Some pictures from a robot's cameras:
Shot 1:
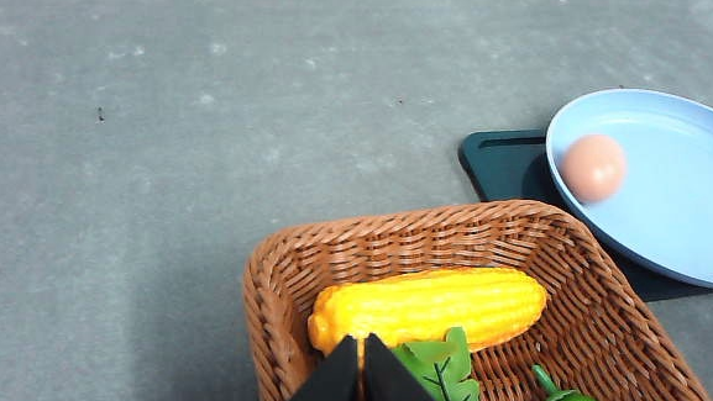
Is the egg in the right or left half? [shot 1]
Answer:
right
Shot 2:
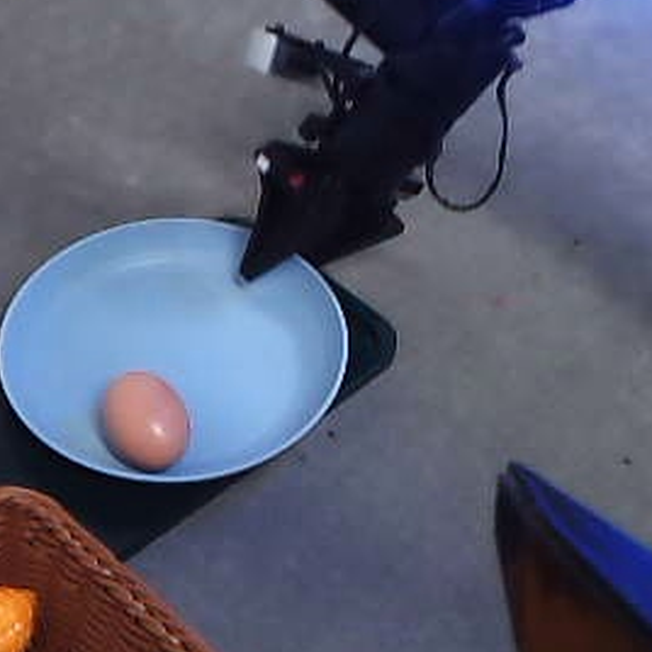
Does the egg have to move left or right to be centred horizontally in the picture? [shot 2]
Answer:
right
